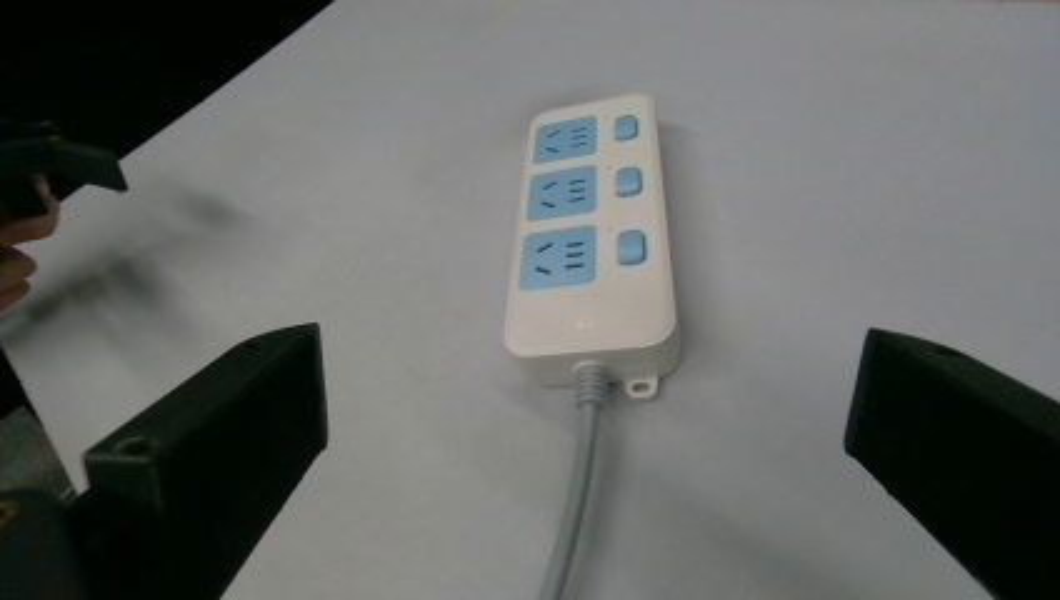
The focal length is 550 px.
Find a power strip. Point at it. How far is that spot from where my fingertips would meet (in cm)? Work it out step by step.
Where the fingertips would meet: pixel (572, 331), depth ≈ 11.2 cm
Power strip: pixel (591, 286), depth ≈ 23.0 cm
Forward = object depth - fingertip depth = 23.0 - 11.2 = 11.8 cm
Right of the fingertips ≈ 1.7 cm
Down from the fingertips ≈ -1.2 cm
Distance = √(forward² + right² + down²) = √(11.8² + 1.7² + (-1.2)²) = 12.0 cm
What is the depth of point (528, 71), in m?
0.401
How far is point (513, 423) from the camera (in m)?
0.234
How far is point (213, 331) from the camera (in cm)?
33.2
